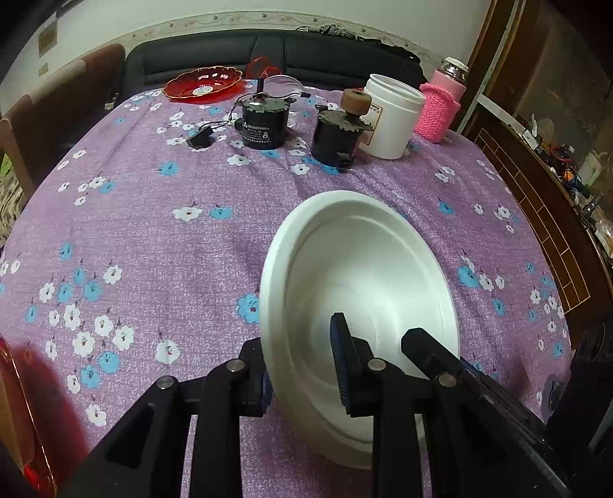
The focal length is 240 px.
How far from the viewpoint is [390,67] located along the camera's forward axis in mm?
940

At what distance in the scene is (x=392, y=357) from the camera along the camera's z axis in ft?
0.427

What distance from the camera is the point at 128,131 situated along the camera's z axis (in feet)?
0.858

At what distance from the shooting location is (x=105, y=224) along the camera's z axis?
172mm

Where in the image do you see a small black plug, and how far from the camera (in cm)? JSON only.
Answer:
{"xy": [199, 138], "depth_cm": 24.4}

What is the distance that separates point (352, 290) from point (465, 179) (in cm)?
34.6

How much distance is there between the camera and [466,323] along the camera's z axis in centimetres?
18.2

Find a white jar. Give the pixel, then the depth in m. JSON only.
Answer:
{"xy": [392, 114], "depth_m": 0.239}

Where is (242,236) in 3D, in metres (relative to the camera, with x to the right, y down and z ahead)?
(-0.053, -0.018, 0.190)

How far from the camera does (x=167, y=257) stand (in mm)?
169

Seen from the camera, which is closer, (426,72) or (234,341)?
(234,341)

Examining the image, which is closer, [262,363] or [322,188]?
[262,363]

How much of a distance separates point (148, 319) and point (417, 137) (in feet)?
1.589

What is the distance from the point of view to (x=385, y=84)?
0.705 ft

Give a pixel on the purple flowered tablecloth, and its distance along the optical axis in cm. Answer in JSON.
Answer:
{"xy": [153, 229], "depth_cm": 18.0}

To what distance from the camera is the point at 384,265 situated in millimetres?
145

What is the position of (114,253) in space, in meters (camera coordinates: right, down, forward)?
(-0.172, -0.004, 0.160)

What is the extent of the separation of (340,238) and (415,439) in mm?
107

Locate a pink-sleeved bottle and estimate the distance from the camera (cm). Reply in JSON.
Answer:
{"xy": [440, 103], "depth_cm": 30.6}

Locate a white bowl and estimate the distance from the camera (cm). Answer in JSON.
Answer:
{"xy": [364, 276], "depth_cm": 14.5}

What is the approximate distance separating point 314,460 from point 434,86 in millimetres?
523

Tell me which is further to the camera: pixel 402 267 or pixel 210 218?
pixel 210 218

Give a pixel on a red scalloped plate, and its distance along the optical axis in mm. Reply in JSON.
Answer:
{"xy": [202, 84], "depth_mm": 372}
